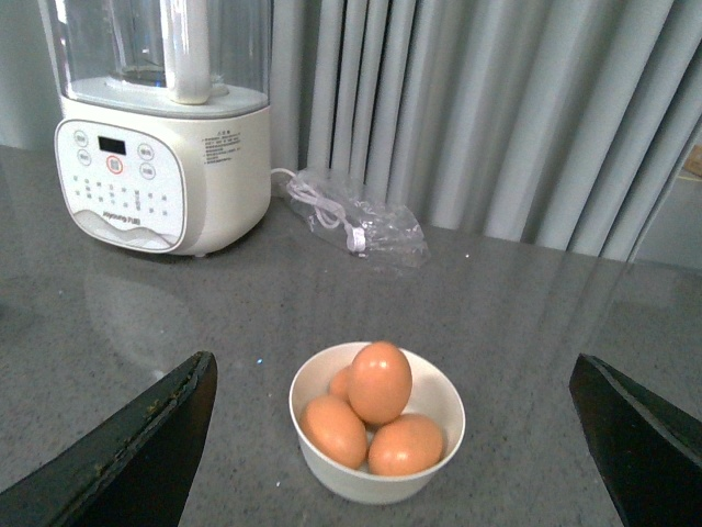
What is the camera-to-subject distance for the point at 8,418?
298 millimetres

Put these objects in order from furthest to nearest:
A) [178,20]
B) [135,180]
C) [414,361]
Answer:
[135,180]
[178,20]
[414,361]

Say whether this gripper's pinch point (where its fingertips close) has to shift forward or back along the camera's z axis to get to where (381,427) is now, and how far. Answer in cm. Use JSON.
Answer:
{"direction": "forward", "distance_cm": 18.9}

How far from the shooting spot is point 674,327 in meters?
0.518

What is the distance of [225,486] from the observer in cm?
27.5

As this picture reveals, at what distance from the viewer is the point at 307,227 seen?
0.625 meters

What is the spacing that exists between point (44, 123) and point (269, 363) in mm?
681

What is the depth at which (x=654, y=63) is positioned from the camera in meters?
0.540

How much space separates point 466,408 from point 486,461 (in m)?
0.050

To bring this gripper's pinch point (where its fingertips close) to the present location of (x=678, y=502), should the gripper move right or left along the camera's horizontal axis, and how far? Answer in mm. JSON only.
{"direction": "right", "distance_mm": 46}

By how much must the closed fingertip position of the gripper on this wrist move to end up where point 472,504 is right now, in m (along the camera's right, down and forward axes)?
(0.072, 0.133, 0.186)

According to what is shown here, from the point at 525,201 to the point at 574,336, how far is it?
0.253m

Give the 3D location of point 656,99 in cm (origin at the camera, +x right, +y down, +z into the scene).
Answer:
(38.5, -21.4, 54.6)

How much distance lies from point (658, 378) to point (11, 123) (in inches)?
39.79

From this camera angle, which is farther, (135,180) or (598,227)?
(598,227)

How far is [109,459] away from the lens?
0.065 metres

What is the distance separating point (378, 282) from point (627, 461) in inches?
17.33

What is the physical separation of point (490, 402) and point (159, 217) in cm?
36.6

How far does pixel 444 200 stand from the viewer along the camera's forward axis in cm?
68.9

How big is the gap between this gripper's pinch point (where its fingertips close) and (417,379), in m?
0.246

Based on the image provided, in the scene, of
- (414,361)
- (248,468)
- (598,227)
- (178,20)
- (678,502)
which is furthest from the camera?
(598,227)

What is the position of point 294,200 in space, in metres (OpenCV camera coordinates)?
(-0.086, -0.102, 0.652)

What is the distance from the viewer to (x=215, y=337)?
1.303 ft

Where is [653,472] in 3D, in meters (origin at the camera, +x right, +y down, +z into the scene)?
(0.053, 0.036, 0.077)

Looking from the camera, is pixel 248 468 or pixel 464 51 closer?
pixel 248 468

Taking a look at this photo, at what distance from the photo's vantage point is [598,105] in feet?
1.899

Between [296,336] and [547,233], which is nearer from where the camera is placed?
[296,336]
